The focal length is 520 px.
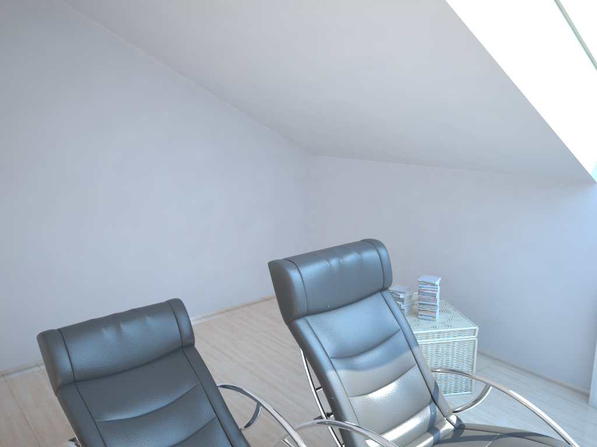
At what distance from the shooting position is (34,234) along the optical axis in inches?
156

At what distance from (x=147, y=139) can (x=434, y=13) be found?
2870mm

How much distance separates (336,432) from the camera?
3259 mm

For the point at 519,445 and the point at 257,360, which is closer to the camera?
the point at 519,445

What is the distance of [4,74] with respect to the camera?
12.0ft

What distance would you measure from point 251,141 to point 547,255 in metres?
2.82

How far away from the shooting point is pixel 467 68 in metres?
2.60

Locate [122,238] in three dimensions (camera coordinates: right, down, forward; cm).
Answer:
(-150, 13, 441)

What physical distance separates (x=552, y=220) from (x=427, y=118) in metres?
1.20

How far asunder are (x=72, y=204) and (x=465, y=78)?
307 cm

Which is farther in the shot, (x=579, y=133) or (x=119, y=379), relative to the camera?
(x=579, y=133)

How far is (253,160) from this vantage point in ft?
16.8

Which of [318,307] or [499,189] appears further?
[499,189]

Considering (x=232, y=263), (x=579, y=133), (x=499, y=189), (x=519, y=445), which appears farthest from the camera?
(x=232, y=263)

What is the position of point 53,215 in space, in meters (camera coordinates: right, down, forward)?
(-1.91, -0.07, 4.03)

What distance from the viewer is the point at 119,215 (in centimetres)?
436

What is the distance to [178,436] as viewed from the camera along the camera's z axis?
8.02 feet

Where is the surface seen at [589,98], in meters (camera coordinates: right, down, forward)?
(1.76, -0.76, 3.12)

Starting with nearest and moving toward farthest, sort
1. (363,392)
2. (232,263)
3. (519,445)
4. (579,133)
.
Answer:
(519,445) → (363,392) → (579,133) → (232,263)

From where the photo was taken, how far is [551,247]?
146 inches

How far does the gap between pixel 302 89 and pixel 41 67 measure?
1.93 meters

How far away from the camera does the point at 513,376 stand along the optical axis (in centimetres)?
391

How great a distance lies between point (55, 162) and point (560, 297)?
3.89 meters
